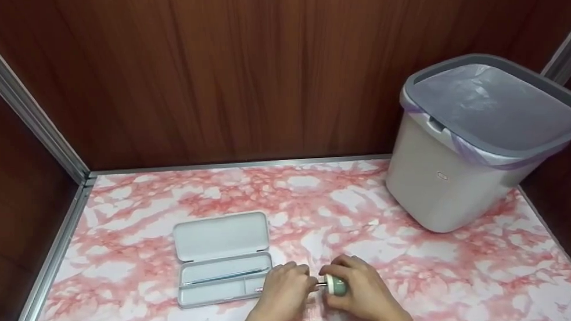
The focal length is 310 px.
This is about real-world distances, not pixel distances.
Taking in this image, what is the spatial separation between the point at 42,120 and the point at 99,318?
47.0cm

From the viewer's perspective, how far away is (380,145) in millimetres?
870

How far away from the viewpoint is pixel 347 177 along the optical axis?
82.1 centimetres

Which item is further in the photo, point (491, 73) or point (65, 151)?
point (65, 151)

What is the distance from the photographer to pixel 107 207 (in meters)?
0.758

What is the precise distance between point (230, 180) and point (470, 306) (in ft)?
1.950

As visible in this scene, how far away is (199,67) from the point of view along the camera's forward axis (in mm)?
661

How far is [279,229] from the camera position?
0.717 meters

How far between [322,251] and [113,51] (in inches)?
24.15

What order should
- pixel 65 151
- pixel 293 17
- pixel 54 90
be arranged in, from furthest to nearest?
pixel 65 151 > pixel 54 90 > pixel 293 17

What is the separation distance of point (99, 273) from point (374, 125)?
74.6cm

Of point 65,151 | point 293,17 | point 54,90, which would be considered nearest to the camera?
point 293,17

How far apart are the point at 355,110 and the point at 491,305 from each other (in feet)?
1.620

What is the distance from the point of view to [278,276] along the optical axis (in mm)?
525

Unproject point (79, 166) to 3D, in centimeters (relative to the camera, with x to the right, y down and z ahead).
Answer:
(-58.0, 1.7, 83.2)

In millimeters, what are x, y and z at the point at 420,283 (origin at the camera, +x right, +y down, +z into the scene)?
(276, 253, 635)

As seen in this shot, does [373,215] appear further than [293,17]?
Yes

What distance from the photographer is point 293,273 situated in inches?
20.59

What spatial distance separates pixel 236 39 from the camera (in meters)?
0.624

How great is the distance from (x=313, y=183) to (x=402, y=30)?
1.313 ft

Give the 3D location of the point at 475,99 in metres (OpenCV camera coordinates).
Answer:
(0.409, -0.130, 0.686)

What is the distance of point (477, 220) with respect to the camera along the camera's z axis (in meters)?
0.732
